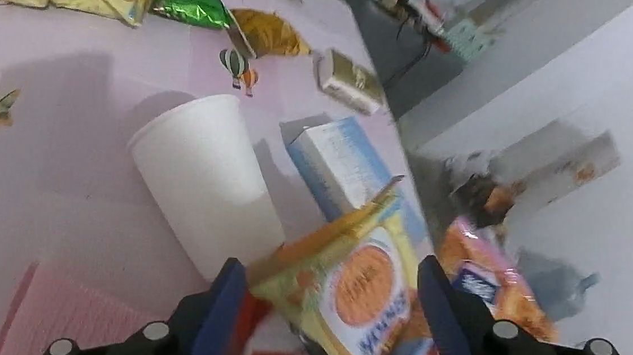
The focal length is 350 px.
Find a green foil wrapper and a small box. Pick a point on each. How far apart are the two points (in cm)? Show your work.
Green foil wrapper: at (191, 5), depth ~ 26.8 cm
Small box: at (349, 81), depth ~ 37.1 cm
Offset in the image plane ~ 15.4 cm
Depth offset = 37.1 - 26.8 = 10.3 cm
Straight-line distance = sqrt(offset in the image plane**2 + depth offset**2) = sqrt(15.4**2 + 10.3**2) = 18.5 cm
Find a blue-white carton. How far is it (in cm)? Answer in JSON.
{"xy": [349, 163], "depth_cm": 29.1}
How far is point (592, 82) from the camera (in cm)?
124.1
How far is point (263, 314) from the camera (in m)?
0.161
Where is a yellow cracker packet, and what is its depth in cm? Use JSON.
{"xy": [354, 293], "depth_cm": 15.2}
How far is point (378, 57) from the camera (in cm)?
104.1
